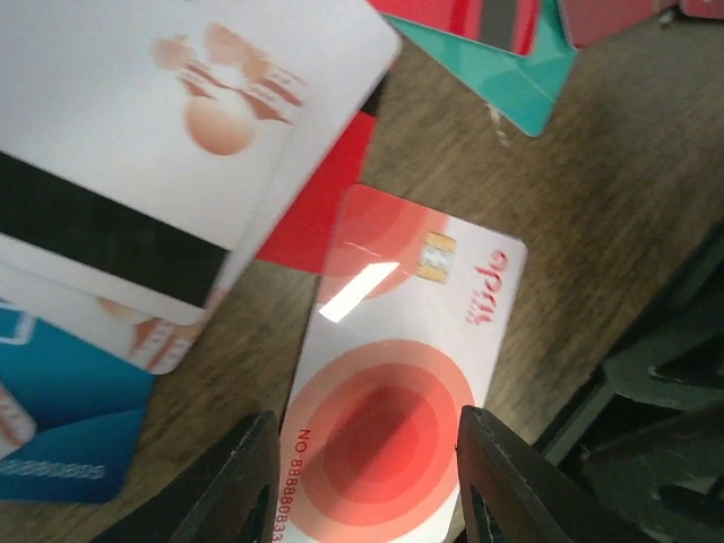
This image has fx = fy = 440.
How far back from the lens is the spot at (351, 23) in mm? 90
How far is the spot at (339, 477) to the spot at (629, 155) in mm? 122
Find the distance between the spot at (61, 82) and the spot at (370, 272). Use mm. 67
